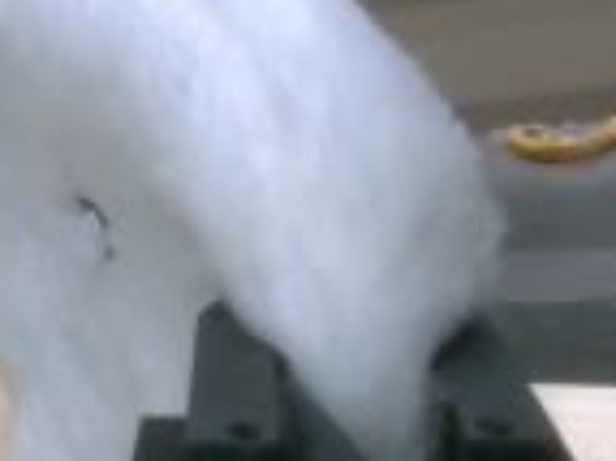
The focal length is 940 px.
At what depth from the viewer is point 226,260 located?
93mm

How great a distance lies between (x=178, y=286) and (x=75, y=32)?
3.1 cm

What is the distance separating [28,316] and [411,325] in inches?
3.13

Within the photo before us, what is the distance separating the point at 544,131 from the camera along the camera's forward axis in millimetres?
2398

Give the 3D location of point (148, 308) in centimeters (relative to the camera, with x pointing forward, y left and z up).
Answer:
(11.9, 2.1, -1.0)

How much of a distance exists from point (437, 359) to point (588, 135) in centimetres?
233.3

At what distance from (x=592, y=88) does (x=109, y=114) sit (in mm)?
1623

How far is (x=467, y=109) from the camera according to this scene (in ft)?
5.692

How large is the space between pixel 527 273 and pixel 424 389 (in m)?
1.857

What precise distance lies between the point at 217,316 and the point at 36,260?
0.178ft

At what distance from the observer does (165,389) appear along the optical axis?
0.123m

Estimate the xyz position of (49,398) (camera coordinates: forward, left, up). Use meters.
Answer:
(0.153, 0.043, -0.028)

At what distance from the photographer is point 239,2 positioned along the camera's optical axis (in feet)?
0.319

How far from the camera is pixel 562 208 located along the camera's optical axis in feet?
6.907

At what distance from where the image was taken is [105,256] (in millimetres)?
123

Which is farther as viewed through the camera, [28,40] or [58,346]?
[58,346]

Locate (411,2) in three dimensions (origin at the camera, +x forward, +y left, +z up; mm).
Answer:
(1668, -175, 391)

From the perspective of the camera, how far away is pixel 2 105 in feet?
0.400

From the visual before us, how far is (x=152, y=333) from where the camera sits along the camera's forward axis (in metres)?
0.121
